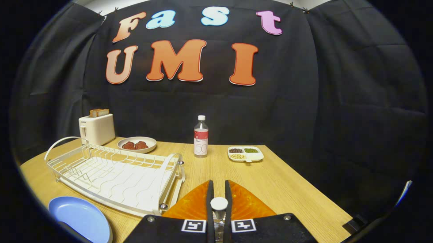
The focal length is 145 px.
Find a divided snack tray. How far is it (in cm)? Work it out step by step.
Location: (246, 153)
Edges: (227, 154), (263, 154)
Size in pixels = 263 - 227 = 36 px
Actual size: about 15.0 cm
Depth = focal length * actual size / size in pixels = 145 * 15.0 / 36 = 60.4 cm
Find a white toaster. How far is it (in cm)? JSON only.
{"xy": [96, 129], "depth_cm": 49.2}
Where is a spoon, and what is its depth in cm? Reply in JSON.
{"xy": [218, 204], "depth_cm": 9.6}
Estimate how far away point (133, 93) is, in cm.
76.6
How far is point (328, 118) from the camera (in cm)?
63.0
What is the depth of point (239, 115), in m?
0.802
